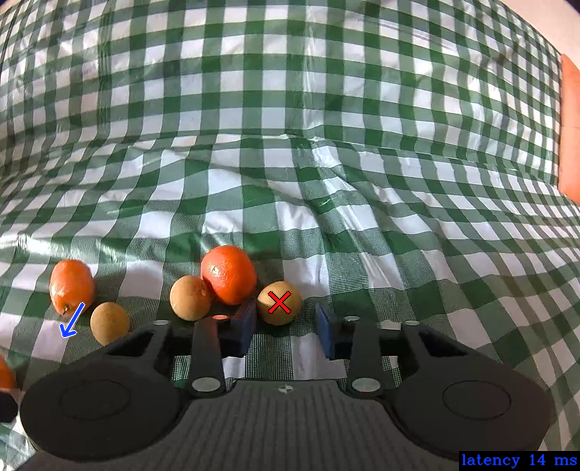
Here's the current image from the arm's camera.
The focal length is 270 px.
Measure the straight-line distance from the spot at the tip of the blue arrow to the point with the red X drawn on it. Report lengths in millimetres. 145 mm
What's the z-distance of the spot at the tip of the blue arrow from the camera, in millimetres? 123 mm
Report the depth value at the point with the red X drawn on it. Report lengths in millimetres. 149 mm
